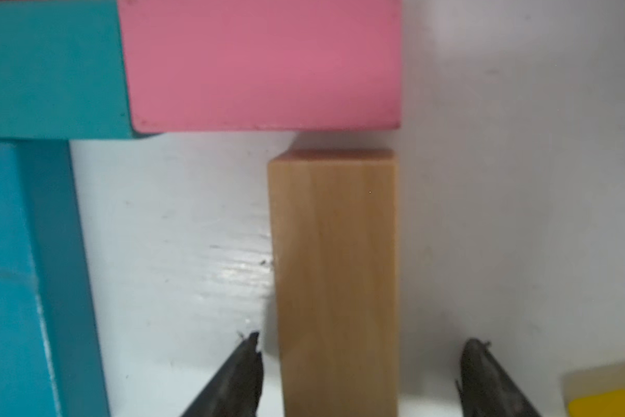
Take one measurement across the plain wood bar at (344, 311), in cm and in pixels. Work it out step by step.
Real size ≈ 2.9 cm
Endpoints: (275, 311), (398, 311)
Size in the image = 398 − 275 = 123 px
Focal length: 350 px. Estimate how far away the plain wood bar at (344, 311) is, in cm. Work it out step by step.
Depth = focal length × real size / size in the image = 350 × 2.9 / 123 = 8.3 cm
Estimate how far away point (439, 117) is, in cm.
8.6
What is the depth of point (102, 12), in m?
0.074
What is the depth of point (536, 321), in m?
0.094
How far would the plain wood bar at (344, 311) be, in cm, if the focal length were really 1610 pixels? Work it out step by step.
Depth = focal length × real size / size in the image = 1610 × 2.9 / 123 = 38.0 cm
